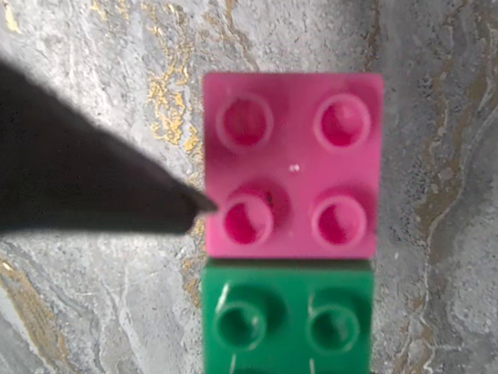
Prompt: Direction in the image for moving the green lego brick located at [285, 315] to the pink square brick located at [293, 129]? Answer up or down.
Response: Up.

Prompt: Is the width of the pink square brick located at [293, 129] over 20 mm?
Response: Yes.

